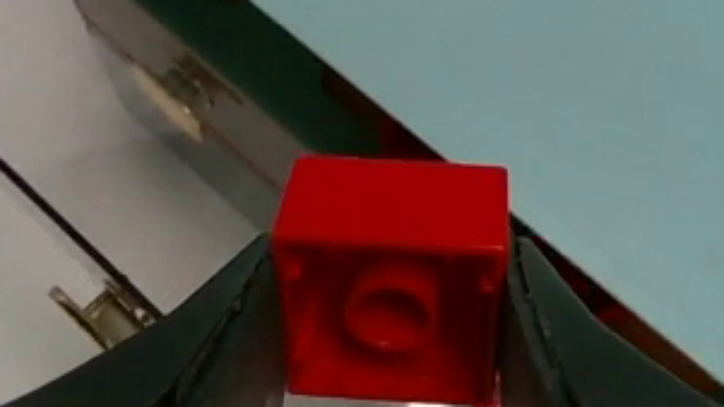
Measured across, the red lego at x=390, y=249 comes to 3 cm.
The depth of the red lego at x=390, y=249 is 13 cm.
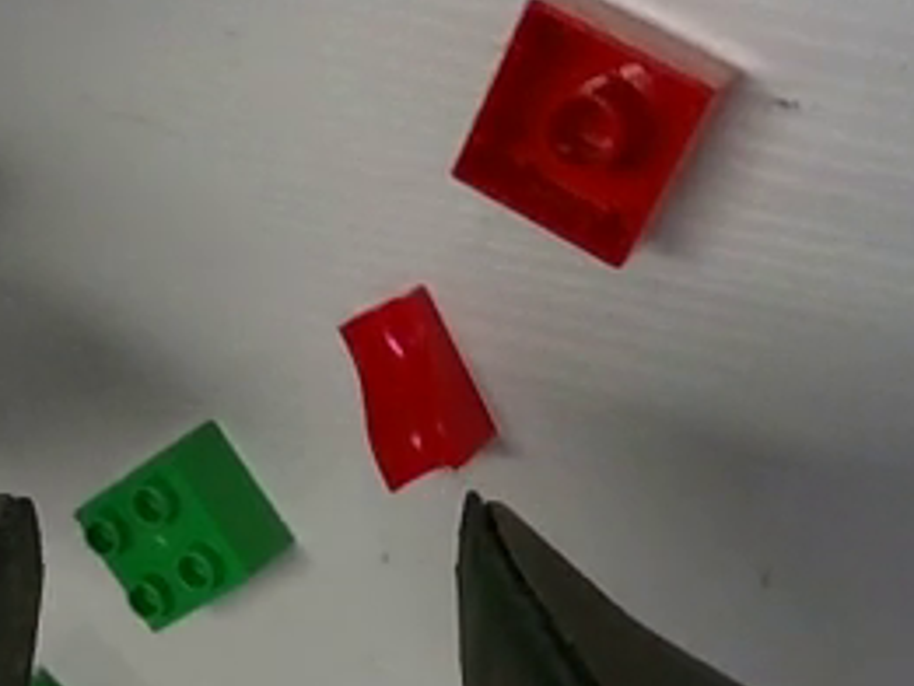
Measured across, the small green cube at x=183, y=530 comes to 3 cm.
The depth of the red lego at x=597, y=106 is 21 cm.
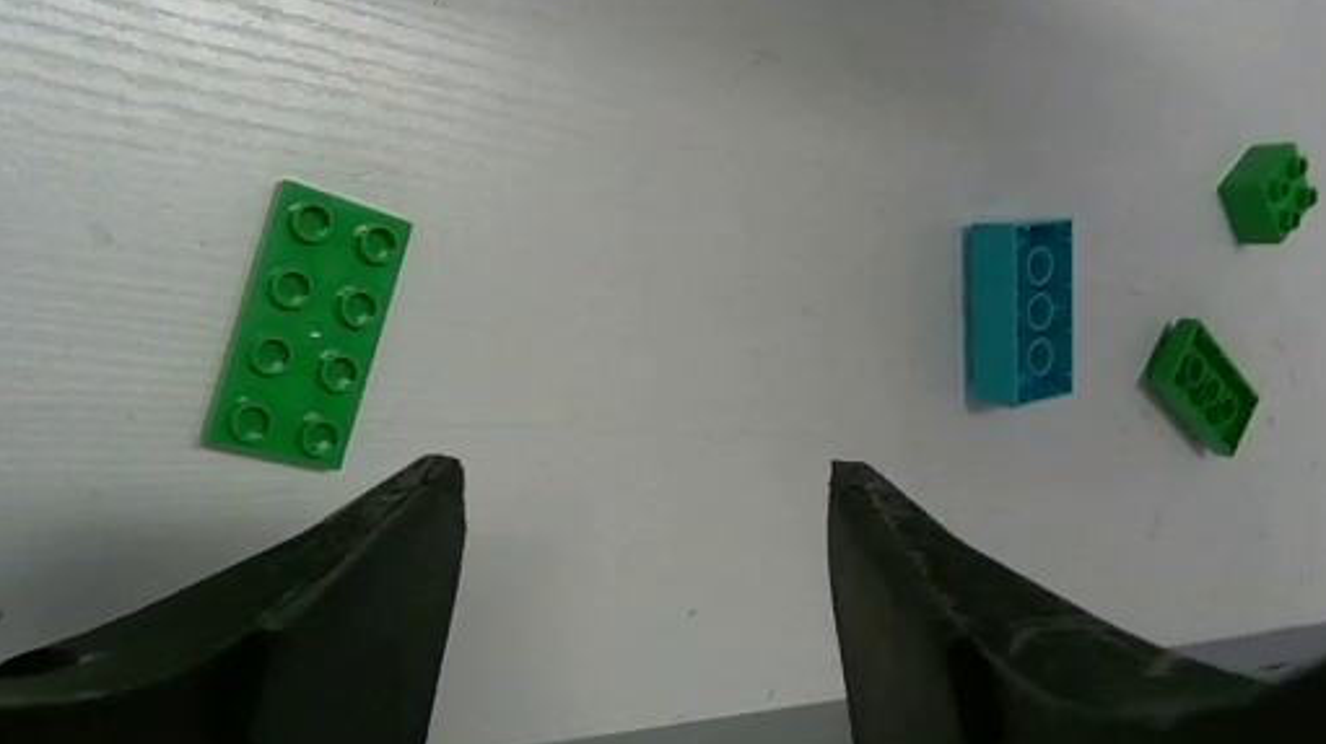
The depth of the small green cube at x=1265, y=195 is 43 cm.
